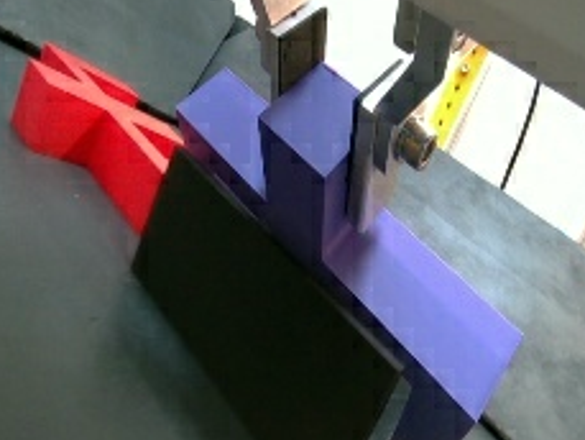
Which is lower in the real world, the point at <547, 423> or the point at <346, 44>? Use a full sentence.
The one that's lower is the point at <547, 423>.
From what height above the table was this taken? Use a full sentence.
The camera is 8 centimetres above the table.
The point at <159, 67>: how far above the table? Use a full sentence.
Relative to the table, the height of the point at <159, 67> is 4 centimetres.
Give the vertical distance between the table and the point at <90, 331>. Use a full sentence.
The point at <90, 331> is 0 centimetres above the table.
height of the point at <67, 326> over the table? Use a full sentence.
Measured up from the table, the point at <67, 326> is at 0 centimetres.
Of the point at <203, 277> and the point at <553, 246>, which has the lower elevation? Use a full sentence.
The one that's lower is the point at <203, 277>.
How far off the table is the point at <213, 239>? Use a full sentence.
The point at <213, 239> is 3 centimetres above the table.
